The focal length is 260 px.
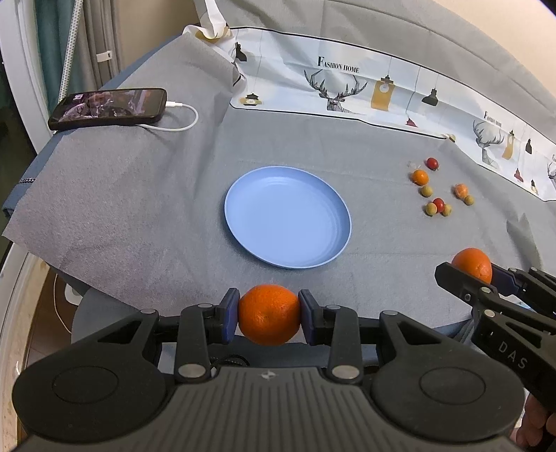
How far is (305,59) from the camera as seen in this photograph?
0.612 meters

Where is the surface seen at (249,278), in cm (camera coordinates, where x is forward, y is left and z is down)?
(34.5, 3.8, 7.0)

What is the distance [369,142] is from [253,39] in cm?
40.7

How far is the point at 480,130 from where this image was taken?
2.264ft

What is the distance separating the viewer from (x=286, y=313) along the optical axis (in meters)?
0.126

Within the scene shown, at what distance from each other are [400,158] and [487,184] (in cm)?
31.4

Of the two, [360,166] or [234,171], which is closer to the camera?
[234,171]

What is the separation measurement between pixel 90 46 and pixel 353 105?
2.796ft

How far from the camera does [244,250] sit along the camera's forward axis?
36.3 centimetres

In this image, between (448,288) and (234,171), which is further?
(234,171)

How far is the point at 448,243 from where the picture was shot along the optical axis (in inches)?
17.95

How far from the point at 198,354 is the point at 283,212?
35.9cm

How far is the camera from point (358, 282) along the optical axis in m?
0.375

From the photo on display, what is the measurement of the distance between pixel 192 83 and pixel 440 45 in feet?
2.340

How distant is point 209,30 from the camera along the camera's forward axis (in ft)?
1.415

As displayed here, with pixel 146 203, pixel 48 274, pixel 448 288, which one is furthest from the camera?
pixel 48 274

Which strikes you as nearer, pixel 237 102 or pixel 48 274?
pixel 237 102

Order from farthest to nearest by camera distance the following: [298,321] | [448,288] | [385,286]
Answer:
[385,286] > [448,288] > [298,321]

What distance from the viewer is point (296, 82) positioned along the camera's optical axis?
66.4 centimetres

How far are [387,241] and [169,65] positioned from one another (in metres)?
0.484

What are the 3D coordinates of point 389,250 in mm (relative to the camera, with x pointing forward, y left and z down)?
(421, -191, 42)

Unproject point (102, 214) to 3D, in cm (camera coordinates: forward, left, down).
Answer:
(20.5, 16.4, -1.1)

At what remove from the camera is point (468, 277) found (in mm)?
141
